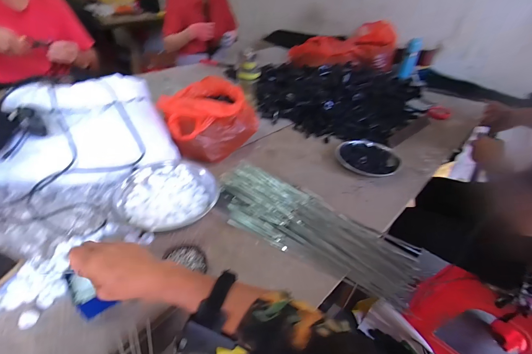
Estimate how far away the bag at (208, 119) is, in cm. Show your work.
Endpoints: (173, 140), (249, 102)
Real size ~ 26.1 cm
Apparent size = sqrt((249 - 173)**2 + (140 - 102)**2) = 85 px
Focal length ~ 270 px
Depth = focal length * real size / apparent size = 270 * 26.1 / 85 = 82.9 cm
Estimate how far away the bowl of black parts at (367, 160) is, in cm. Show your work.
Endpoints: (336, 149), (399, 168)
Real size ~ 20.3 cm
Apparent size = sqrt((399 - 336)**2 + (168 - 149)**2) = 66 px
Depth = focal length * real size / apparent size = 270 * 20.3 / 66 = 83.0 cm
